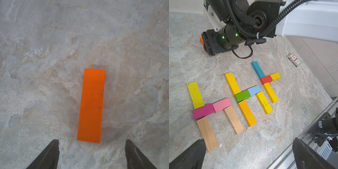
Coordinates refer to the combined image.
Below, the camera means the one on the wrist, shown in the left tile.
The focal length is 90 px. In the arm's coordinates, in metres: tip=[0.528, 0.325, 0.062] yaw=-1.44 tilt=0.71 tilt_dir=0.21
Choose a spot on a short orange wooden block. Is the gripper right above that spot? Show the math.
Short orange wooden block: pixel (91, 105)
Spot straight below the gripper: (92, 138)
Gap right in the image ≈ -0.002 m
Gap up in the image ≈ 0.038 m
Image right, in the arm's axes = (cos(yaw), sin(yaw)) = (cos(-1.44), sin(-1.44)) = (0.130, -0.991)
Image up, in the arm's axes = (-sin(yaw), cos(yaw)) = (0.991, 0.130)
Move = gap right × image right + gap up × image up = -0.002 × (0.130, -0.991) + 0.038 × (0.991, 0.130) = (0.037, 0.007) m
New position = tip + move = (0.528, 0.325) + (0.037, 0.007) = (0.565, 0.332) m
Length of the move = √(0.037² + 0.007²) = 0.038 m
Lined up (within 0.02 m)? 0.038 ≥ 0.02, so no
